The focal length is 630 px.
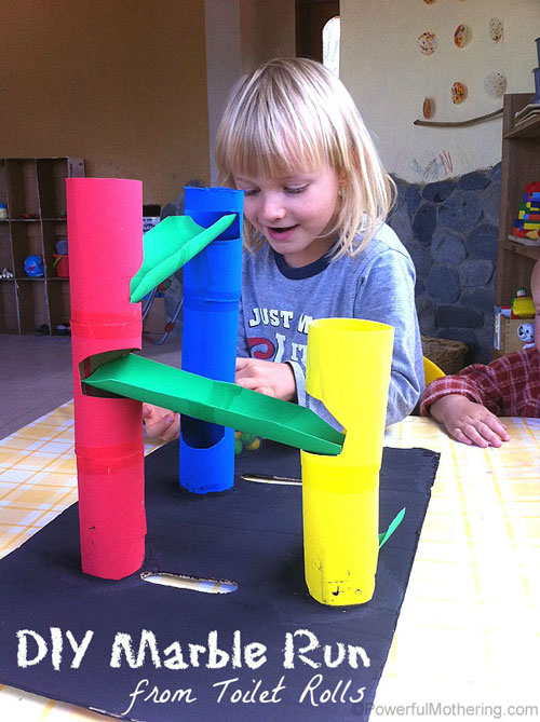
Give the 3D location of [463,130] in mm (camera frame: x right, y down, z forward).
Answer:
(858, -1023, 2807)

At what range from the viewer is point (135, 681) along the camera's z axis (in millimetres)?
345

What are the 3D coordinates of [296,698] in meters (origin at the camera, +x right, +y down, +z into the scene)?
(0.01, 0.18, 0.33)

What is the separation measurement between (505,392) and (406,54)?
229 cm

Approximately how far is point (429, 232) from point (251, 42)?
1784mm

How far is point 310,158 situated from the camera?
813 mm

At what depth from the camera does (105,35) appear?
423 centimetres

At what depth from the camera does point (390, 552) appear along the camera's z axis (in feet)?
1.59

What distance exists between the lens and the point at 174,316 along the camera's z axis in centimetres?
431

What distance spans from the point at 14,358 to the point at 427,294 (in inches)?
93.7

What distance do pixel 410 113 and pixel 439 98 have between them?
0.14 meters

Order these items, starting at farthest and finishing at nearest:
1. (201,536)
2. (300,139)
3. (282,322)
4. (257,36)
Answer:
(257,36), (282,322), (300,139), (201,536)

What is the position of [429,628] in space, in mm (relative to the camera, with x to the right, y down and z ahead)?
(101, 170, 402)

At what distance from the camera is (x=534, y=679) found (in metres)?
0.36

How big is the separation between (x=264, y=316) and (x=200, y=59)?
354 centimetres

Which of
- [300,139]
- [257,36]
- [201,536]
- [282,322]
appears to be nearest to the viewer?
[201,536]

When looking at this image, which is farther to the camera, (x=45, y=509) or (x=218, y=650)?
(x=45, y=509)

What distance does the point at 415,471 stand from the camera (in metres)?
0.65

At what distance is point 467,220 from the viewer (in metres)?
2.94

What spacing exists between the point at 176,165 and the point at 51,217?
102 centimetres

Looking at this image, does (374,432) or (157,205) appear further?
(157,205)

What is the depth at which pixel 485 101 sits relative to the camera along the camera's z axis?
2.73 meters

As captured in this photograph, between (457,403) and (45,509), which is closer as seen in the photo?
(45,509)
